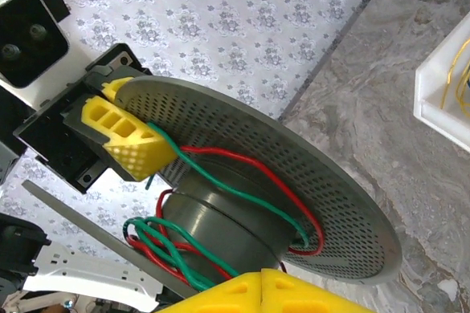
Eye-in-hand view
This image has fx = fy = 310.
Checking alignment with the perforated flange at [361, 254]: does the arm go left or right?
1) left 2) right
2
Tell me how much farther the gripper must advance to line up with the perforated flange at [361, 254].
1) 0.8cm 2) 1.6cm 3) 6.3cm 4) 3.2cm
3
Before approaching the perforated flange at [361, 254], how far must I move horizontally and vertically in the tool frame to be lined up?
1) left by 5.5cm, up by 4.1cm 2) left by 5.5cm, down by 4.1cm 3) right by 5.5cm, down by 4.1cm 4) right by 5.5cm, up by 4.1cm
3
